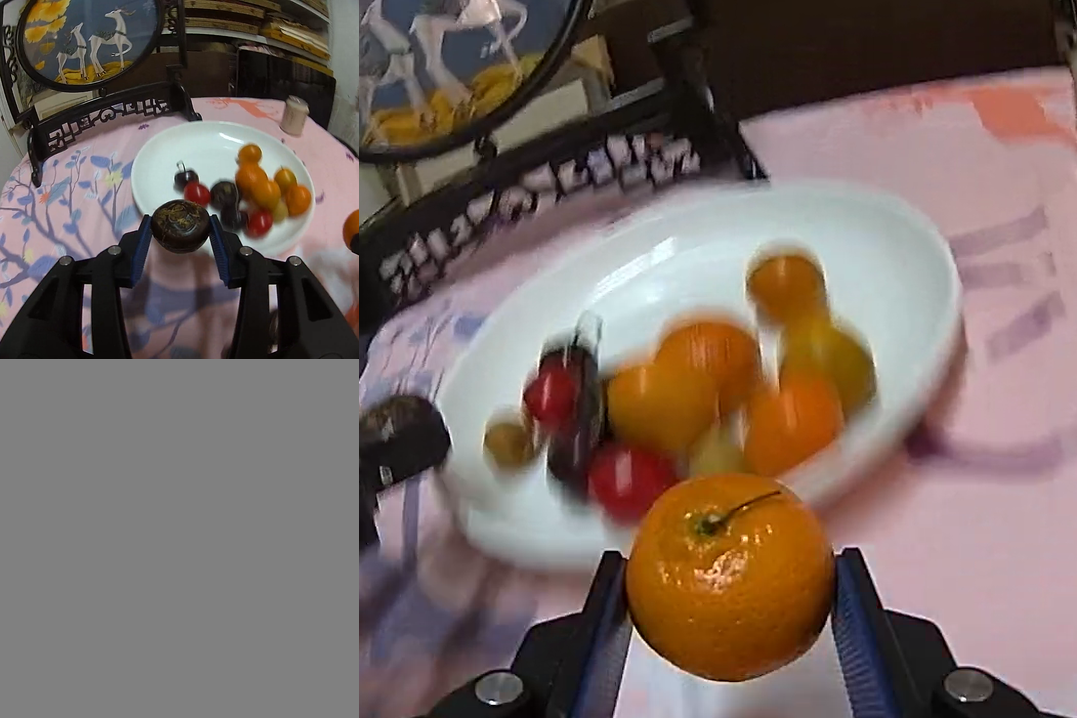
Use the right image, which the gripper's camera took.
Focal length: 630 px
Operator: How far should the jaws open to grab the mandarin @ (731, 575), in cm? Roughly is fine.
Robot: 4 cm
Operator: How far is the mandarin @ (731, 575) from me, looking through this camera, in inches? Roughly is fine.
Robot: 4 in
